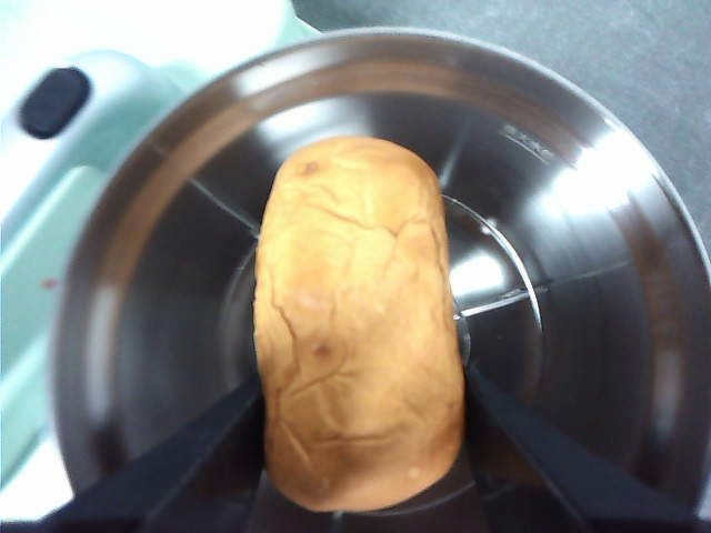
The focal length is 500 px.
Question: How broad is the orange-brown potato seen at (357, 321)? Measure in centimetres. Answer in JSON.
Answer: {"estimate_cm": 4.3}

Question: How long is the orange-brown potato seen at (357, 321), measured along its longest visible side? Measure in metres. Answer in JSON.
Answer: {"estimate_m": 0.082}

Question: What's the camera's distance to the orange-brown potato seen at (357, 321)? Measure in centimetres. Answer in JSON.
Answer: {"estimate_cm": 10.1}

